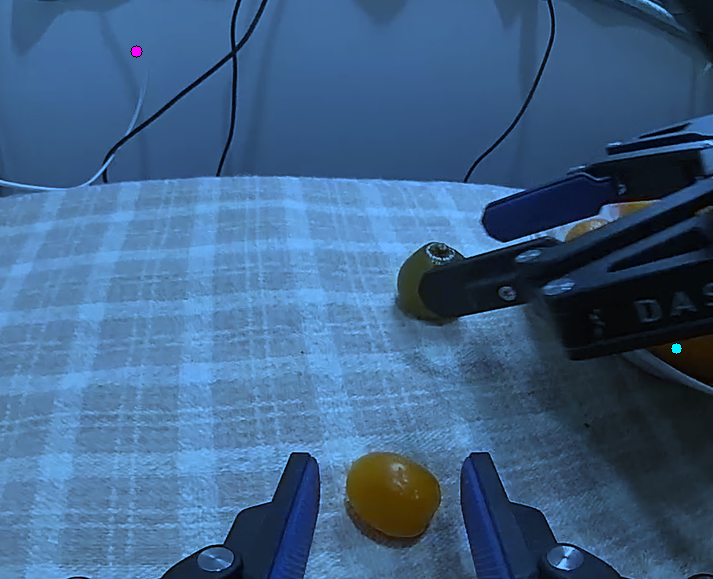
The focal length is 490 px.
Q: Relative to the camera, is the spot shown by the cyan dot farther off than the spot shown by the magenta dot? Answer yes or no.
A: No
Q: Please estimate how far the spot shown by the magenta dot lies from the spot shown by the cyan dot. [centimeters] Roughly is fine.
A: 43 centimeters
